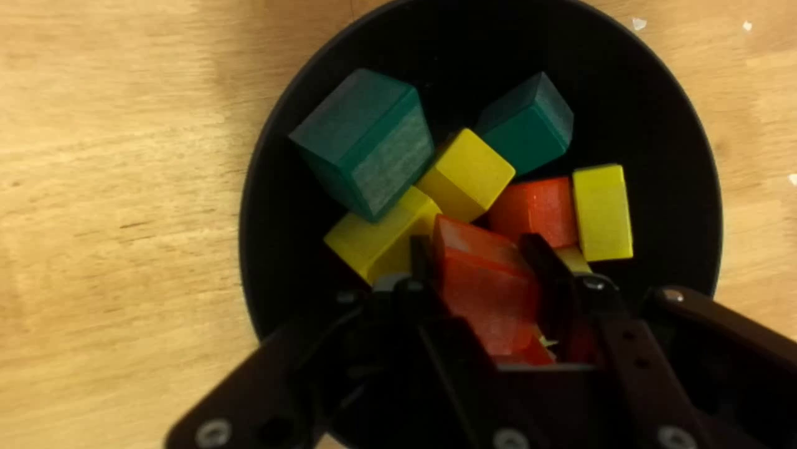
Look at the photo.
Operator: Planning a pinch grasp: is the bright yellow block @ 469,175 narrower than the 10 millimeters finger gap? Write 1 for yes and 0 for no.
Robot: 0
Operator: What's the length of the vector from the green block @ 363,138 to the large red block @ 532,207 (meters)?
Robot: Roughly 0.078 meters.
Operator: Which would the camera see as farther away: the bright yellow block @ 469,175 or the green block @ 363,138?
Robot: The bright yellow block.
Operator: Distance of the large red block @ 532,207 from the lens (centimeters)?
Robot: Roughly 18.6 centimeters.
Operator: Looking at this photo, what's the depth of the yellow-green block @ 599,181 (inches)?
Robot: Roughly 7.1 inches.
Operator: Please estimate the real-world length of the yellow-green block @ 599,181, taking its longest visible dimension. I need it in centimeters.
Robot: Roughly 3.7 centimeters.
